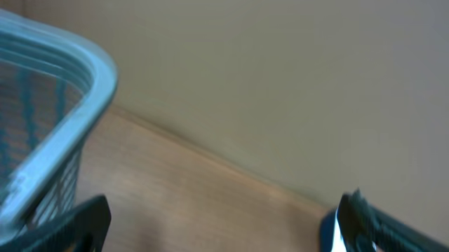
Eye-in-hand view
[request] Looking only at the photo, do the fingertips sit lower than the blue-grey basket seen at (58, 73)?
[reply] Yes.
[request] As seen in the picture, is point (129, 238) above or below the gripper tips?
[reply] Below.
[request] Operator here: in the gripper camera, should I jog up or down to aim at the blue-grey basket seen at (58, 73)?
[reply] Up.
